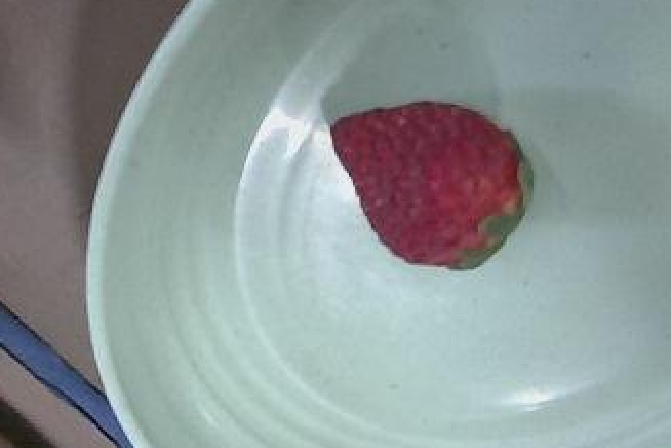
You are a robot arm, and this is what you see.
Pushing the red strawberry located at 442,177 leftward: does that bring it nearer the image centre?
yes
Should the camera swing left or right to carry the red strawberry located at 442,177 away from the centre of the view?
left
